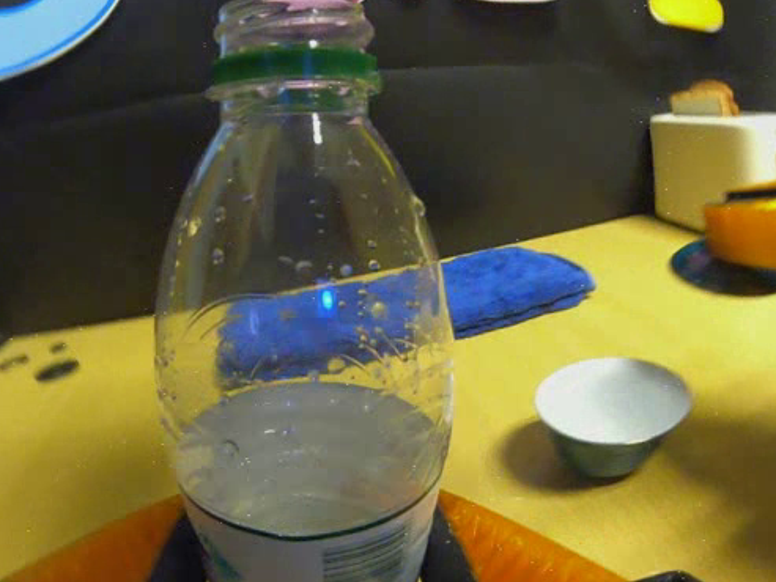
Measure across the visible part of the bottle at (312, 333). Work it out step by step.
Actual span ≈ 5.5 cm
Endpoints: (156, 333), (450, 333)
Apparent span = 450 - 156 = 294 px
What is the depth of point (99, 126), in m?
0.47
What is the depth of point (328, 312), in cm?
8.2
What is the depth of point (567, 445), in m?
0.21
